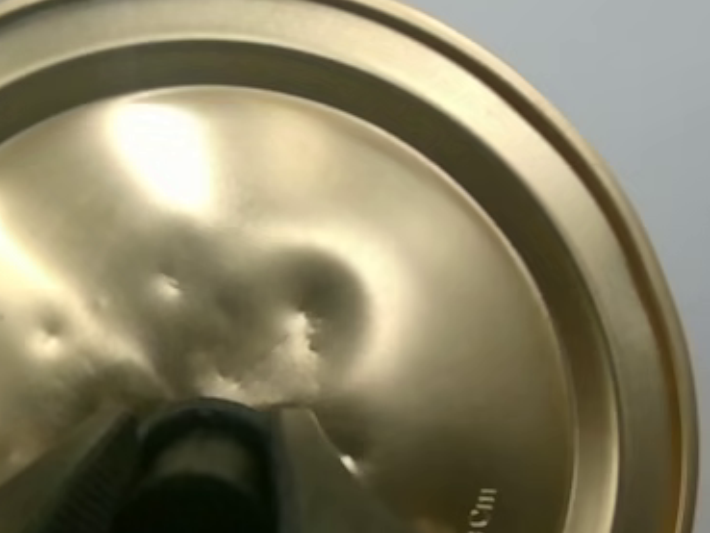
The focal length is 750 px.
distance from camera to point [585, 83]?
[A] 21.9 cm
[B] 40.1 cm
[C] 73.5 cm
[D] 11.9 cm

B

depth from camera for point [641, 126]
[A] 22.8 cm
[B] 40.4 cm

B

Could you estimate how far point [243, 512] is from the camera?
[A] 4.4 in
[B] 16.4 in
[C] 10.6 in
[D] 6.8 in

A

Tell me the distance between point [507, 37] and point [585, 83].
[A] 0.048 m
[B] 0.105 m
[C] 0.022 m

A

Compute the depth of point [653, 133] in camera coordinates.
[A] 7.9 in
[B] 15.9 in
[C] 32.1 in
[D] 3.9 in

B

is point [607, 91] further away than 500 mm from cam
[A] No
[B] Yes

A

